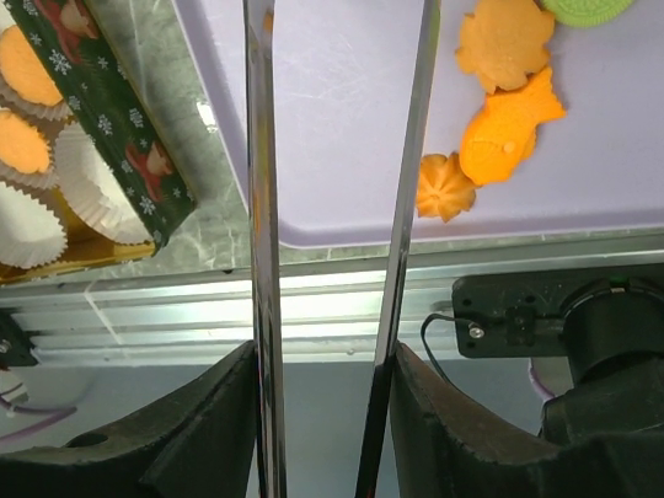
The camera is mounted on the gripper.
Determine whether the lilac plastic tray at [633, 159] is down or up from the flower-shaped cookie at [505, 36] in the image.
A) down
B) up
Answer: A) down
Which way sideways should the lilac plastic tray at [633, 159] move so that it sits halfway across the photo horizontally?
A) left
B) right
Answer: A) left
Say the gripper slides left. Does it end up farther from the flower-shaped cookie?
A) No
B) Yes
Answer: B) Yes
